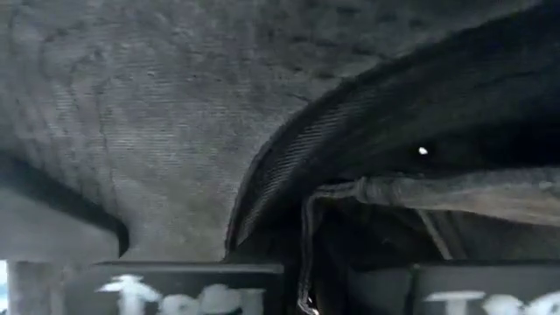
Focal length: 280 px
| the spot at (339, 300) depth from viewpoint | 66 mm |
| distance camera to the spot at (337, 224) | 77 mm |
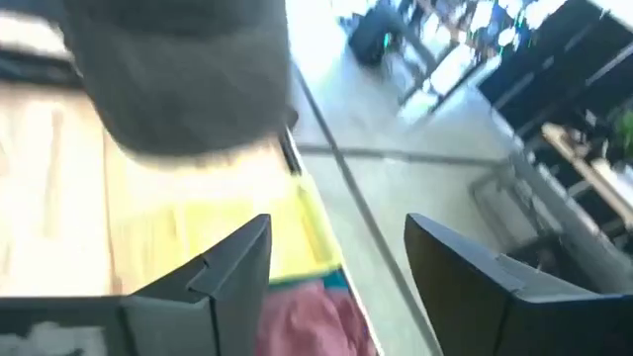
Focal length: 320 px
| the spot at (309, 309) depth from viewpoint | 434 mm |
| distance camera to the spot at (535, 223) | 2761 mm |
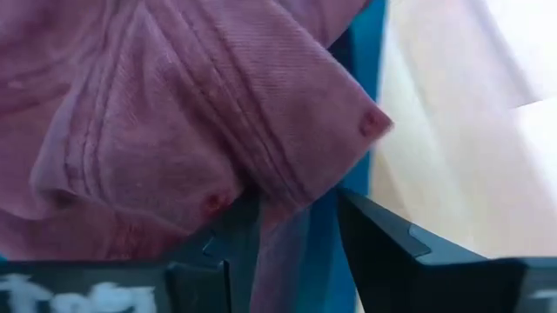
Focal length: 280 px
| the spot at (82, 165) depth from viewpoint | 94 mm |
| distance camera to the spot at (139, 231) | 106 mm |
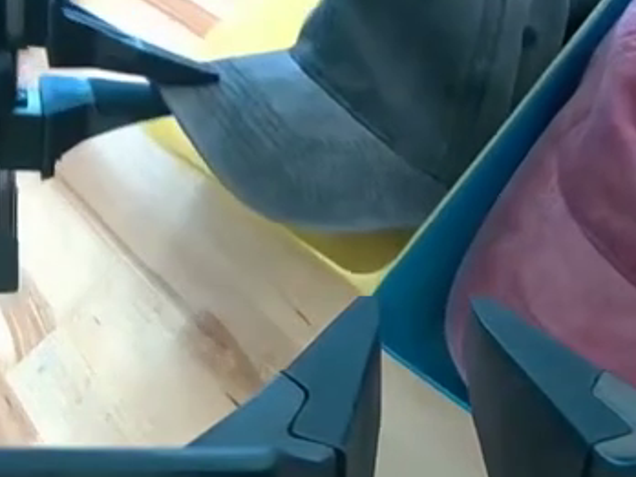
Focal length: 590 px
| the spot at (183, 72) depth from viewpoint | 269 mm |
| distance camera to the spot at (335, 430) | 62 mm |
